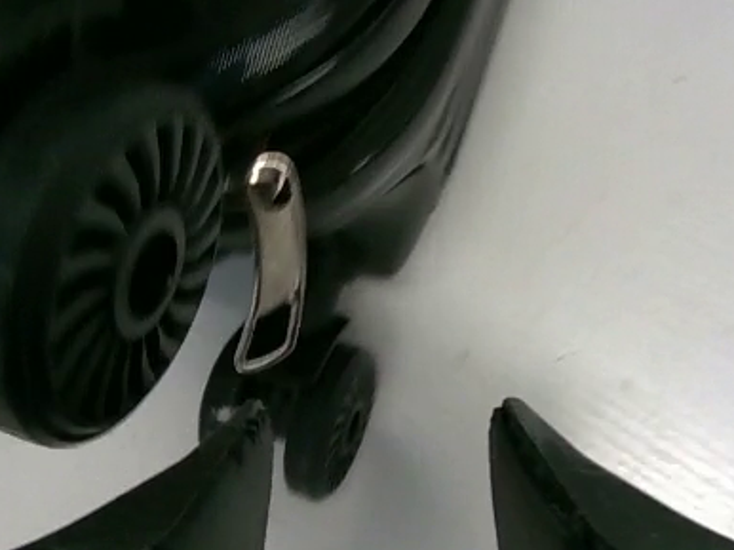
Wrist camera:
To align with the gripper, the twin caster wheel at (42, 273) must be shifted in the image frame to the right.
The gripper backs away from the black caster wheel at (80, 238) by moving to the right.
